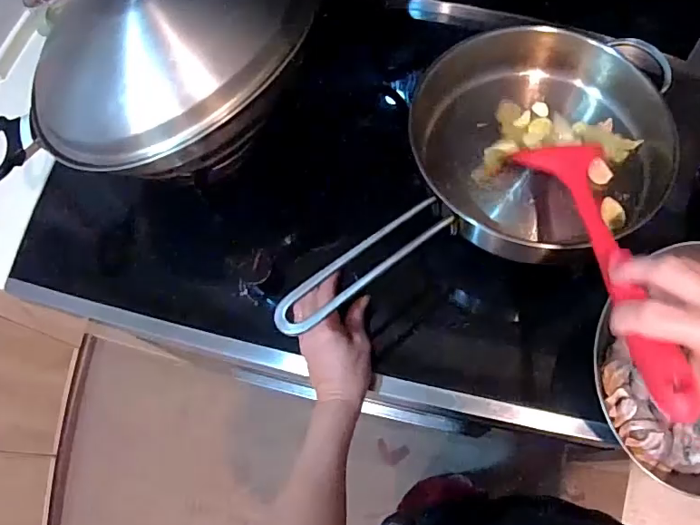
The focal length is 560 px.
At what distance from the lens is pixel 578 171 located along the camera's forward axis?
42.7cm

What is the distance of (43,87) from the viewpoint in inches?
20.97

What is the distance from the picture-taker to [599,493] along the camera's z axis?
3.732ft

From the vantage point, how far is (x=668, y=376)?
0.250 m

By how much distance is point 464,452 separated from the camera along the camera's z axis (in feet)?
4.009

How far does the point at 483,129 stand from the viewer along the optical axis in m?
0.562

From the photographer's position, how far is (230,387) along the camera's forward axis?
1471 millimetres

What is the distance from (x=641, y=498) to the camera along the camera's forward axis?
1.108 m

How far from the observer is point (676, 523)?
107.4cm
